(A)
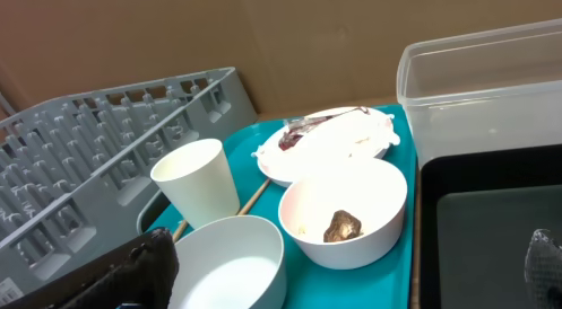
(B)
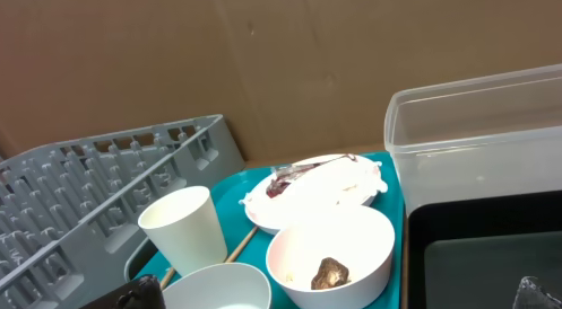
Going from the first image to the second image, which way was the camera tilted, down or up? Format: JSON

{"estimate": "up"}

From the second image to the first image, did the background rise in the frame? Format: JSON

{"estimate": "yes"}

